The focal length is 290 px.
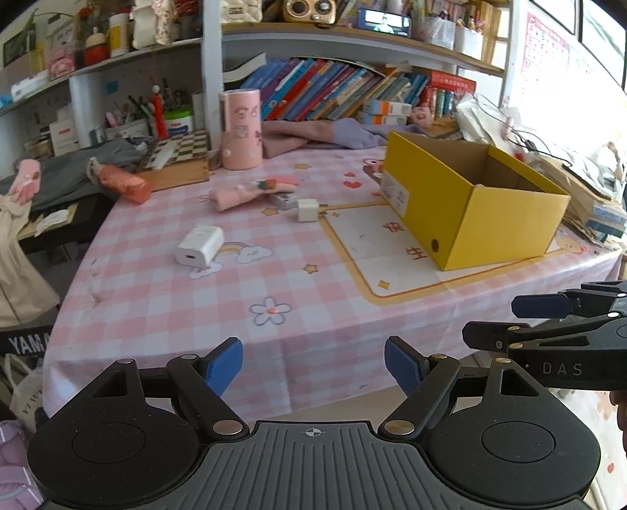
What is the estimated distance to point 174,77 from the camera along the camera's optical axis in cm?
70.3

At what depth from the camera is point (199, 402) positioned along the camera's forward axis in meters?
0.068

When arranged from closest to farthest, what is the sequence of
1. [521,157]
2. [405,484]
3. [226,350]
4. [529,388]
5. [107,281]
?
[405,484]
[529,388]
[226,350]
[107,281]
[521,157]

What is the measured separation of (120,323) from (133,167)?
40.6 cm

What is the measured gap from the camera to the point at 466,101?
0.635 metres

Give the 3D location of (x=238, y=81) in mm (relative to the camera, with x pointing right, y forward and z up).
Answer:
(-204, 640, 498)

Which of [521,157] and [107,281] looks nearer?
[107,281]

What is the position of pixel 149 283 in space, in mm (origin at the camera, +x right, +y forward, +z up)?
(-190, 298, -15)

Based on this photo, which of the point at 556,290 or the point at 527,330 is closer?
the point at 527,330

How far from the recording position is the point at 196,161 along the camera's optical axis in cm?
47.8

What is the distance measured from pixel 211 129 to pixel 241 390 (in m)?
0.600

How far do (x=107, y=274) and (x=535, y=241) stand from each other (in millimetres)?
594

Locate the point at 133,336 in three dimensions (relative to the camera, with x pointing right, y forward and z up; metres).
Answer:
(-0.177, 0.241, -0.064)

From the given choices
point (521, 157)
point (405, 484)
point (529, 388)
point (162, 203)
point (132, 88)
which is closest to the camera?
point (405, 484)

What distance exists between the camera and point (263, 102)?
0.690m

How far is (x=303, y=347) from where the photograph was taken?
0.881 feet

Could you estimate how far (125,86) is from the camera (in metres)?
0.666

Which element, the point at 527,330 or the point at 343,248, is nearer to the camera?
the point at 527,330

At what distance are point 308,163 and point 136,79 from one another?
27.37 inches

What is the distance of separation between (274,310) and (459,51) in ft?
2.933

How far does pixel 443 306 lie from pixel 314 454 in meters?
0.281

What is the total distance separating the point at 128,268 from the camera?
0.314 meters

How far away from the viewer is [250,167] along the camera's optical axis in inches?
21.79
